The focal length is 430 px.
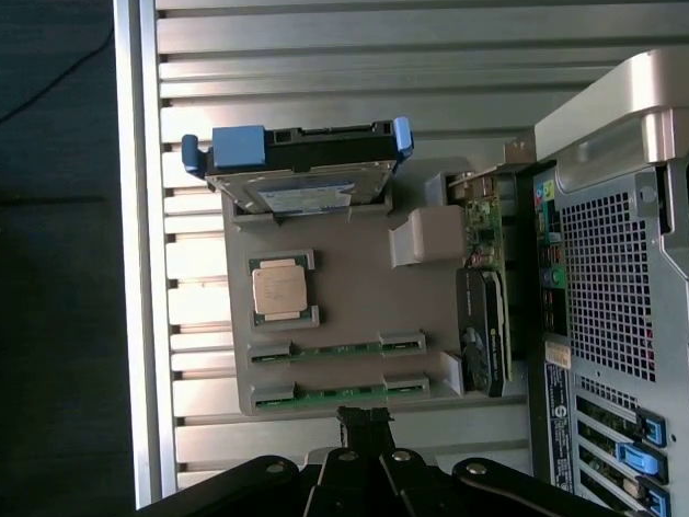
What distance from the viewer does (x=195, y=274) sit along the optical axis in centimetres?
37.5

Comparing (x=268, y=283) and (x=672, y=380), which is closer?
(x=672, y=380)

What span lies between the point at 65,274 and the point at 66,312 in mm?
108

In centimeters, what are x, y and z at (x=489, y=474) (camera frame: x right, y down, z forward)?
(3.3, 4.9, 9.6)

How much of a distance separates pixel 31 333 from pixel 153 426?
109.5 centimetres

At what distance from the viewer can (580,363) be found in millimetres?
311

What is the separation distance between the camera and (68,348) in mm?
1193

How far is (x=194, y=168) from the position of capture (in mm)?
216

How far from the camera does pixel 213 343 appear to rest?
373 millimetres

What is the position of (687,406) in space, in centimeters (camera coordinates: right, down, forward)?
(17.5, 7.6, 21.8)

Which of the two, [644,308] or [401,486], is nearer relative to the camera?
[401,486]

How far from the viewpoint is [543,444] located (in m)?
0.36

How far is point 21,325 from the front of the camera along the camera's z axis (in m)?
1.20

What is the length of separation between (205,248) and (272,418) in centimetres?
16.0

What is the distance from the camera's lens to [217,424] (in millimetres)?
372

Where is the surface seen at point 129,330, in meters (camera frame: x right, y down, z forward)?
(-0.187, 0.062, 0.372)

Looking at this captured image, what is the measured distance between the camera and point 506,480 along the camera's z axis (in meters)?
0.09

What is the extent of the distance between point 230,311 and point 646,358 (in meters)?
0.30

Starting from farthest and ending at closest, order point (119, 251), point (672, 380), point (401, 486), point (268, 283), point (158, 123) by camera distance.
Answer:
1. point (119, 251)
2. point (158, 123)
3. point (268, 283)
4. point (672, 380)
5. point (401, 486)

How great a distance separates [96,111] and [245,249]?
1.15 meters

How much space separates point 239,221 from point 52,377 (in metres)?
1.19

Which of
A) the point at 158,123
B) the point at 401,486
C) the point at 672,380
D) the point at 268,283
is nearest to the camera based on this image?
the point at 401,486

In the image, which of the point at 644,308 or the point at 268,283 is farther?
the point at 268,283
